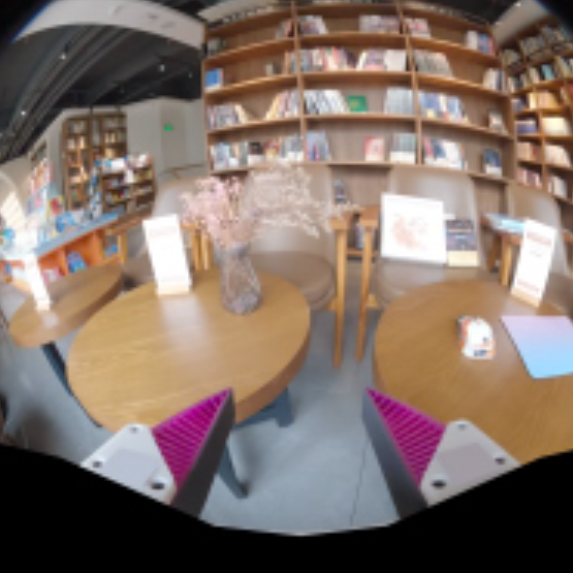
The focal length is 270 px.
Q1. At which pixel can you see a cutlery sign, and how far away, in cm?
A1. Can't see any cutlery sign

Q2. The white sign at pixel (165, 249) — depth in cm? Leave out the unit.
A2. 65.3

